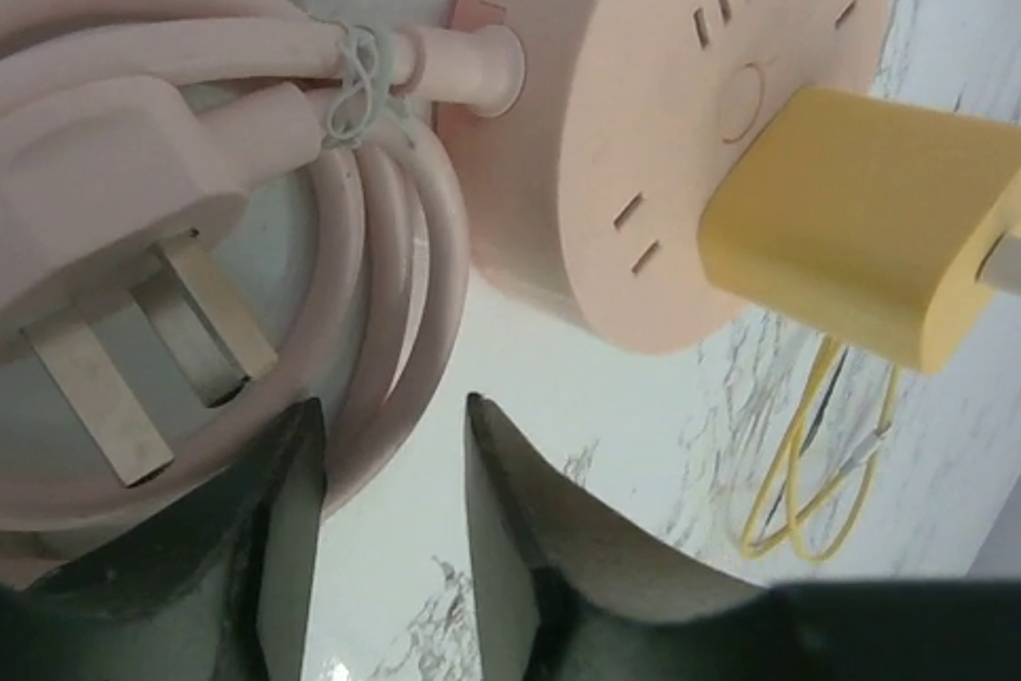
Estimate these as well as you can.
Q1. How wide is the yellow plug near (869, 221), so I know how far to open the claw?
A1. 41 millimeters

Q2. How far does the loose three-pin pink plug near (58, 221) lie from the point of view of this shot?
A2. 80 millimeters

